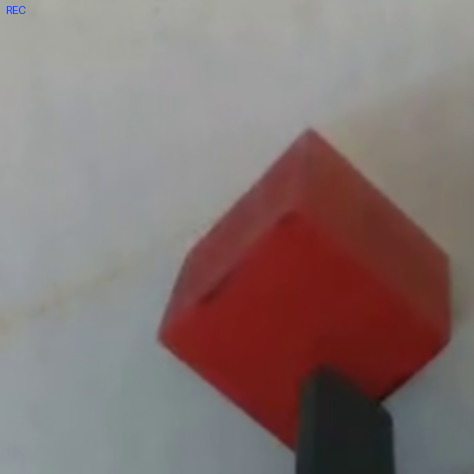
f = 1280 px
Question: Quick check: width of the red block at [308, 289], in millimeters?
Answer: 65 mm

